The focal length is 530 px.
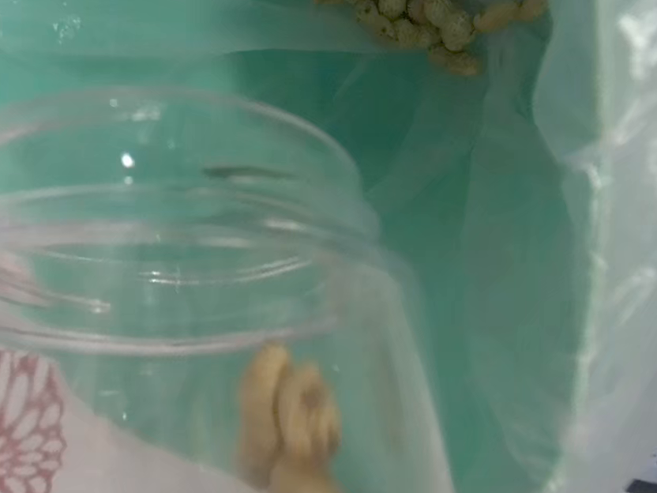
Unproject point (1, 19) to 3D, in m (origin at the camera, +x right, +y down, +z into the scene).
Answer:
(-0.127, -0.086, 0.182)

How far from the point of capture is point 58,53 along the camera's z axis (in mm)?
201

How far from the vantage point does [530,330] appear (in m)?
0.095

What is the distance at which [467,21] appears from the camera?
0.923ft

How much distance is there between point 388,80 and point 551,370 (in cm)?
22.5

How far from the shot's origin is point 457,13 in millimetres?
281

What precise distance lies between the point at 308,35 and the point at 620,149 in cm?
21.1

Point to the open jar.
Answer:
(133,345)

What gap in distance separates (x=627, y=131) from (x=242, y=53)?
0.669 ft

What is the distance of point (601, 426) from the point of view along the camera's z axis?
4.57 inches

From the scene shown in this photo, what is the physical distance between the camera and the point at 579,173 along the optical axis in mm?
94

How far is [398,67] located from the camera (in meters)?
0.306

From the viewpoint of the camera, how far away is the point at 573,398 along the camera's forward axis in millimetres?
103

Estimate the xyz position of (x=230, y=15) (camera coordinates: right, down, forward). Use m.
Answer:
(-0.047, -0.104, 0.251)

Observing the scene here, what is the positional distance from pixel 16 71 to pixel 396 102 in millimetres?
194
